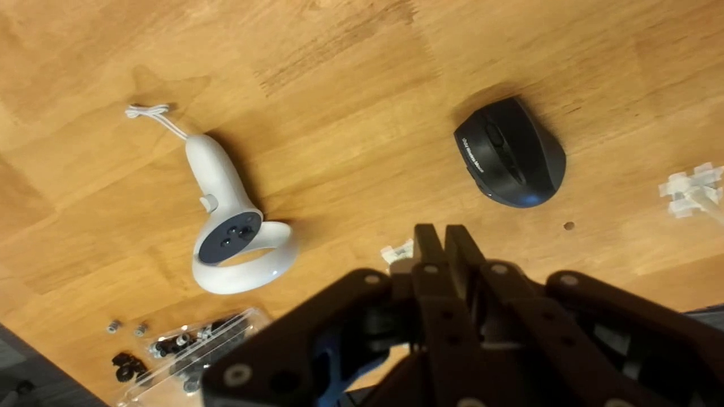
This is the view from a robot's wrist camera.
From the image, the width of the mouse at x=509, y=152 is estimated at 6.6 centimeters.
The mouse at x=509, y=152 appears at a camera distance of 31.5 centimeters.
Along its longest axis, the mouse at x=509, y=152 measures 9.4 centimeters.
